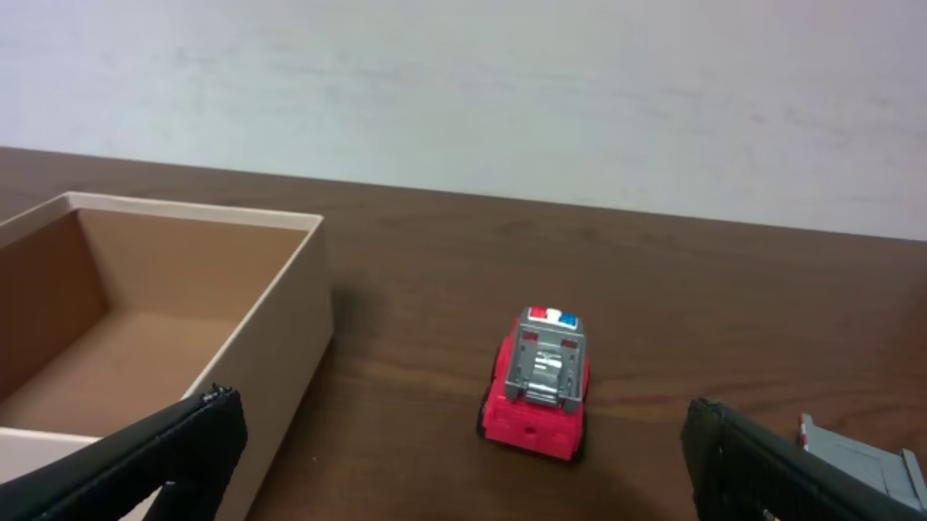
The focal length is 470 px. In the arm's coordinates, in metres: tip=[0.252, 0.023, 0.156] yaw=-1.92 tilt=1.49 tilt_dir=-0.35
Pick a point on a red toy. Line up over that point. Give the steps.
Red toy: pixel (532, 414)
Going straight down, the gripper lands: below the picture
Gap right in the picture ≈ 0.039 m
Gap up in the picture ≈ 0.109 m
Picture right, in the arm's axes = (cos(yaw), sin(yaw)) = (cos(-1.92), sin(-1.92)) = (-0.342, -0.940)
Picture up, in the arm's axes = (-sin(yaw), cos(yaw)) = (0.940, -0.342)
Move = gap right · picture right + gap up · picture up = 0.039 · (-0.342, -0.940) + 0.109 · (0.940, -0.342) = (0.089, -0.074) m
Target = tip + move = (0.252, 0.023) + (0.089, -0.074) = (0.341, -0.051) m
Length of the move = √(0.089² + (-0.074)²) = 0.116 m
Lined up before moving (within 0.02 m)? 0.116 ≥ 0.02, so no
